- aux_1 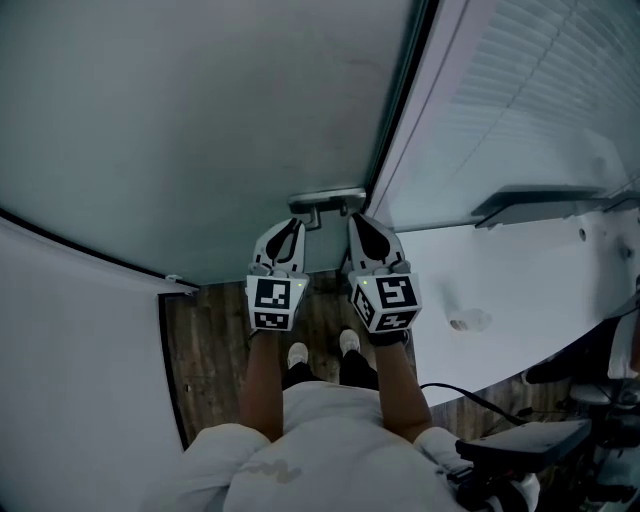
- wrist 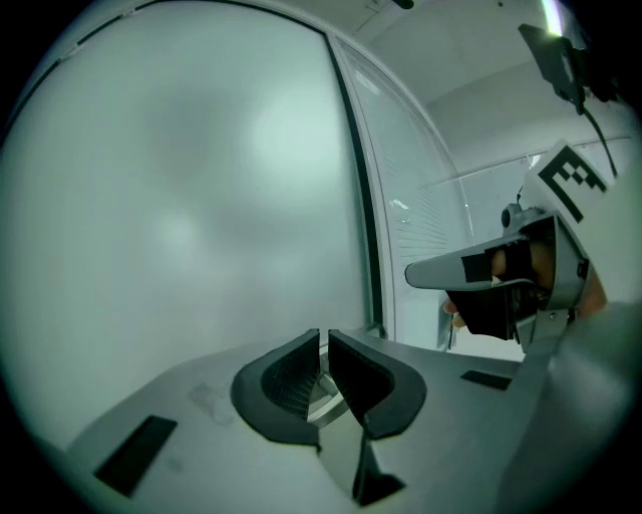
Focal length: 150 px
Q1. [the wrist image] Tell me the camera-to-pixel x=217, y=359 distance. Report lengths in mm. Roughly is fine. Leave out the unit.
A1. 130

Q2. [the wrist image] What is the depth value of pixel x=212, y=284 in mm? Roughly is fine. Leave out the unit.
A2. 134

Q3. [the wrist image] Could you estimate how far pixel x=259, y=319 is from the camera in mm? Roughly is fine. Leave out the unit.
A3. 157

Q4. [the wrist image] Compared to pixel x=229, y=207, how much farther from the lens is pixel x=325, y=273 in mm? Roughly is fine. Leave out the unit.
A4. 66

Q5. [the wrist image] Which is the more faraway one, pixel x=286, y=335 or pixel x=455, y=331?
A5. pixel x=455, y=331

